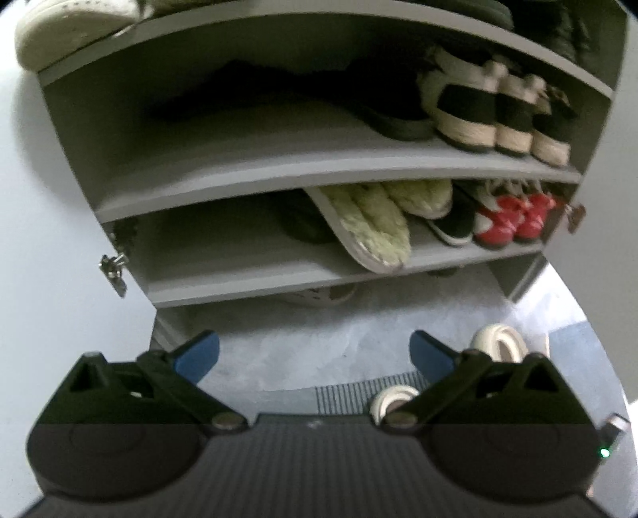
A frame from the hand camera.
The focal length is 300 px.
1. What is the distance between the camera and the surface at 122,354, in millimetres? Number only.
296
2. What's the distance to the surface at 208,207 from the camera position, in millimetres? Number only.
515
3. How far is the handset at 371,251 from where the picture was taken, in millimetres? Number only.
not found
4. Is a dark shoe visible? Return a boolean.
true
